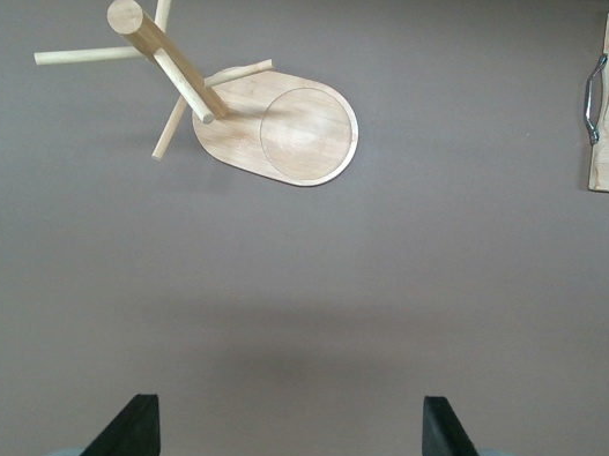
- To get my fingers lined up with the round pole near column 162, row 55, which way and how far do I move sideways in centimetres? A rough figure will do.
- Left: 11 centimeters.
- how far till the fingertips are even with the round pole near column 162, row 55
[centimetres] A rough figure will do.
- 19 centimeters.
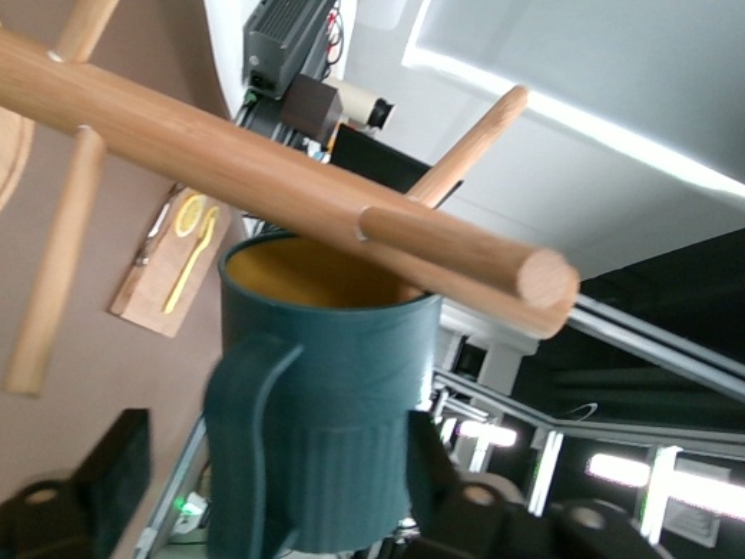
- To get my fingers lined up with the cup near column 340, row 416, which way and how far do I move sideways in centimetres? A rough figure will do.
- Right: 2 centimeters.
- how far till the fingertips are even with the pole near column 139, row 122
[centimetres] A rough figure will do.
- 1 centimeter.
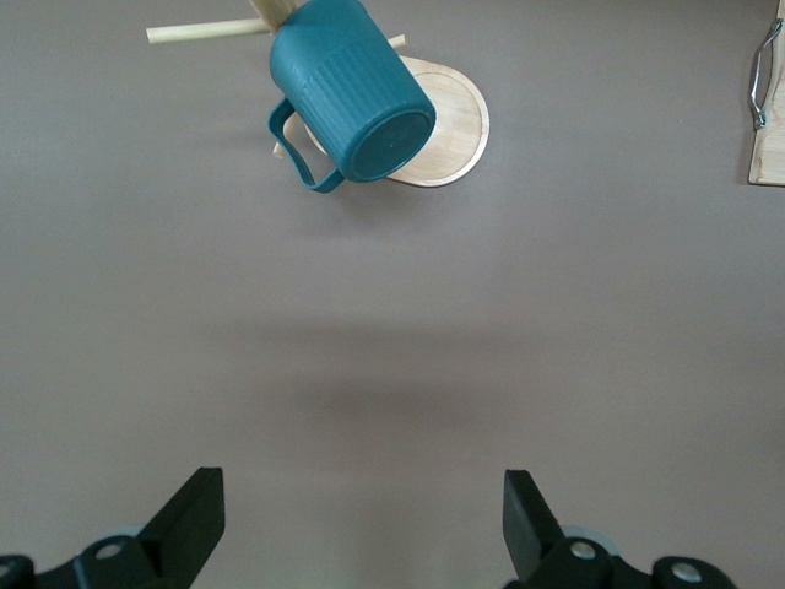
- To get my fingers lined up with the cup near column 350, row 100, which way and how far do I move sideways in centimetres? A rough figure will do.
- Left: 2 centimeters.
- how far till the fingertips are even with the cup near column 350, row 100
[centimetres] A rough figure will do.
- 14 centimeters.
